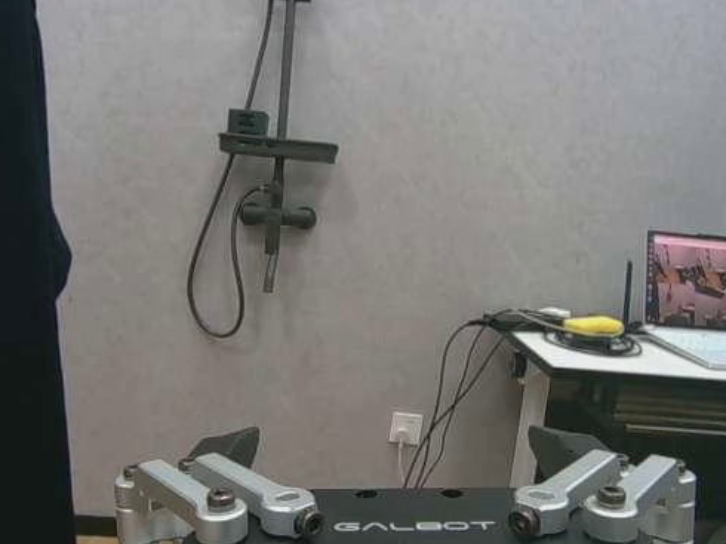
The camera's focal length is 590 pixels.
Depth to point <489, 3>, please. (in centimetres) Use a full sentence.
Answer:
The depth of point <489, 3> is 148.3 cm.
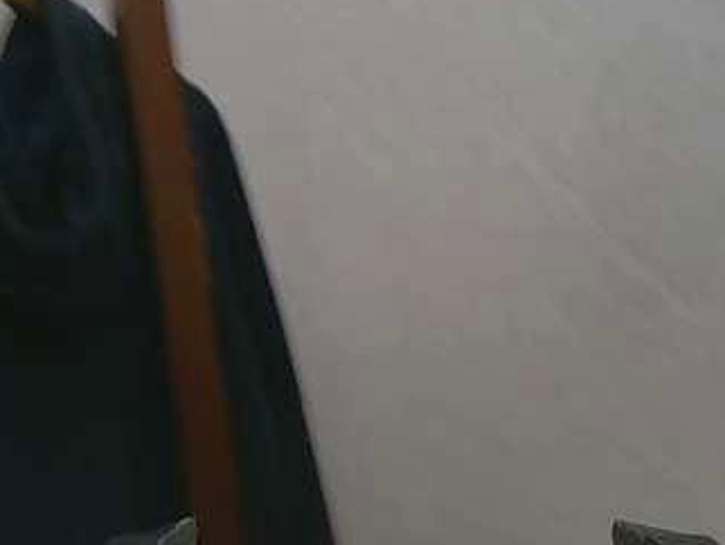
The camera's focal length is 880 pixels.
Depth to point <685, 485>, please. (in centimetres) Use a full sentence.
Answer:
The depth of point <685, 485> is 127.1 cm.
